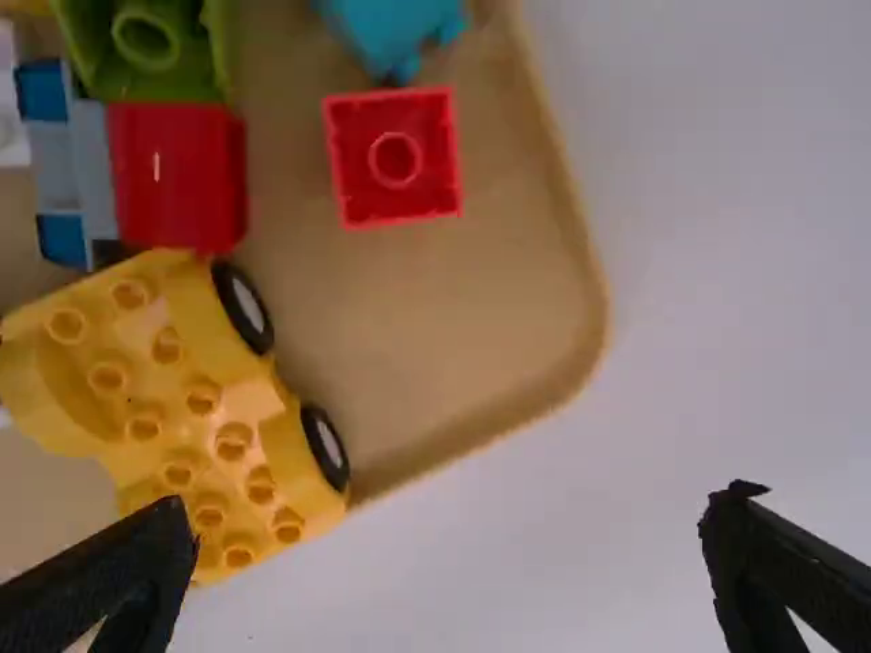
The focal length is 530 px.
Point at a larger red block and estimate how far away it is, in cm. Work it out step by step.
Position in the image: (178, 176)
Endpoints: (175, 104), (175, 246)
Size in pixels = 246 − 104 = 142 px
Real size ≈ 3.2 cm
Distance from the camera = focal length × real size ÷ size in pixels = 530 × 3.2 ÷ 142 = 11.9 cm
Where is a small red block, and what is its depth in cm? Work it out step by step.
Position in the image: (393, 159)
Endpoints: (386, 91), (401, 221)
Size in pixels = √((401 − 386)² + (221 − 91)²) = 131 px
Real size ≈ 3.1 cm
Distance from the camera = focal length × real size ÷ size in pixels = 530 × 3.1 ÷ 131 = 12.5 cm
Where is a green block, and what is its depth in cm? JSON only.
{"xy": [149, 42], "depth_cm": 11.9}
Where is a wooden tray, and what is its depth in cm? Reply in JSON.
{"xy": [471, 306], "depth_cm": 17.2}
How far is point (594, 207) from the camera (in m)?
0.174
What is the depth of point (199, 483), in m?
0.149
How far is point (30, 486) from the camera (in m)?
0.161
